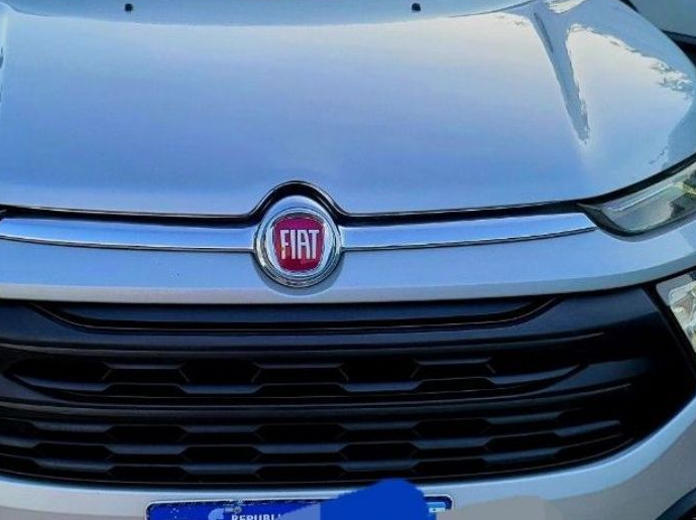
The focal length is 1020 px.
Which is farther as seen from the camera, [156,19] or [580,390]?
[156,19]

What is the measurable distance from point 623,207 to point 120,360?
0.76 metres

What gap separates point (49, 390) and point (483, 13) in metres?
1.22

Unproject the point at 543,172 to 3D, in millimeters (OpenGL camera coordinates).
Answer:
(285, 129, -1516)

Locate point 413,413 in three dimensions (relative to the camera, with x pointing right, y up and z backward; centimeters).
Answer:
(9, -21, -140)

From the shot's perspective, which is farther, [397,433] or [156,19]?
[156,19]

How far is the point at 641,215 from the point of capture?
5.05 feet

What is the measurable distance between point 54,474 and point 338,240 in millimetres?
506

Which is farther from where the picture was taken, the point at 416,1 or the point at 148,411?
the point at 416,1

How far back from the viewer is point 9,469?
1400 mm

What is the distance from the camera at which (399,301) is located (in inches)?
54.2

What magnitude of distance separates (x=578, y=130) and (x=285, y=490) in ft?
2.38

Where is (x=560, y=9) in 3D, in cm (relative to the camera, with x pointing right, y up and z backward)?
(45, 53, -218)

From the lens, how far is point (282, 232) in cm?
138

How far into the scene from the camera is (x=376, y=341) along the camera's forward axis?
4.50 ft

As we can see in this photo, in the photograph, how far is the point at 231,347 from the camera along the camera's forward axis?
4.42 ft

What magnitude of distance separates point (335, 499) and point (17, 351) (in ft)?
1.56

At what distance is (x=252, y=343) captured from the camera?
1.35m

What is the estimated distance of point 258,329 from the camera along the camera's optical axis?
136 centimetres

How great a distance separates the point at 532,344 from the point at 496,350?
5cm

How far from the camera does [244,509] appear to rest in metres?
1.39
